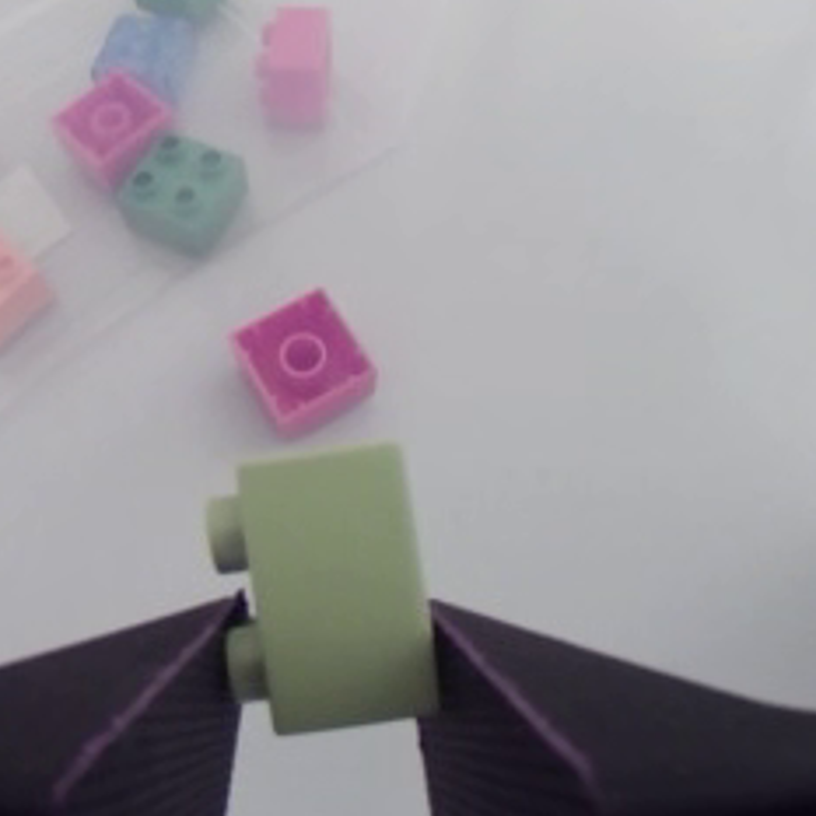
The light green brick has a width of 2.0 cm.
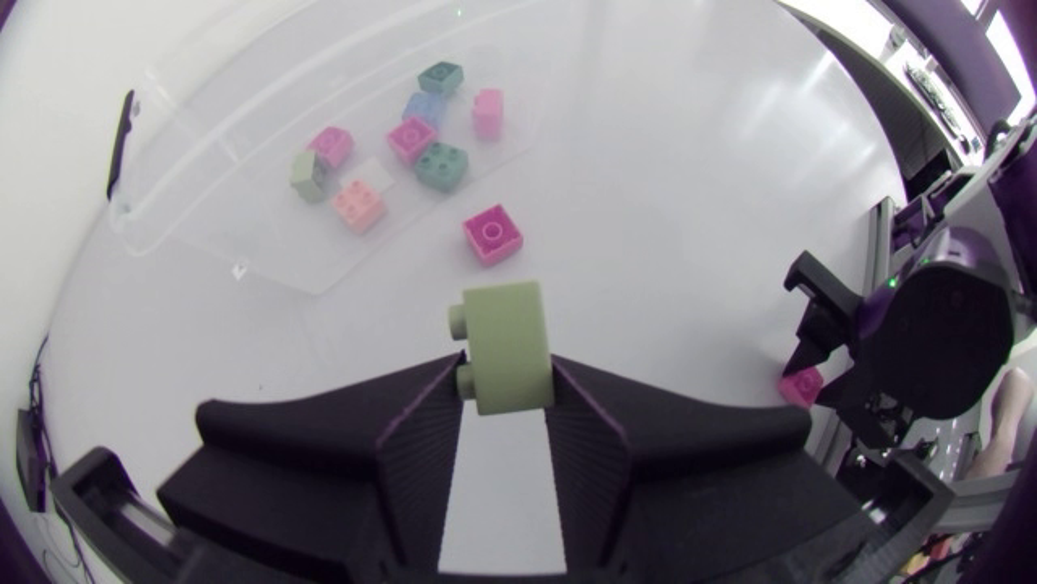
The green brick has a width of 2.0 cm.
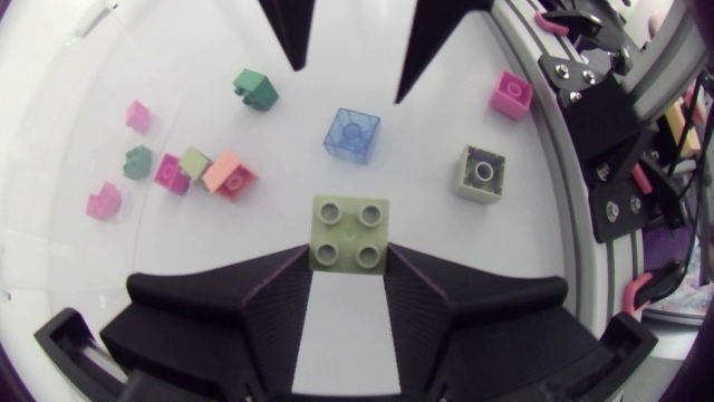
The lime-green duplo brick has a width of 3.0 cm.
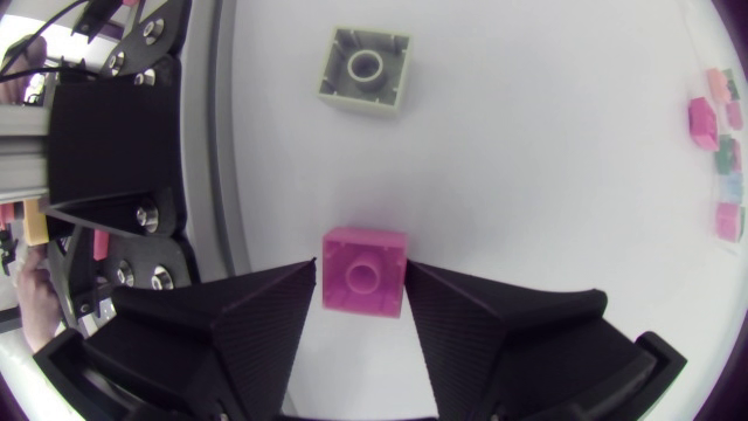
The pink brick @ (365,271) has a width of 3.7 cm.
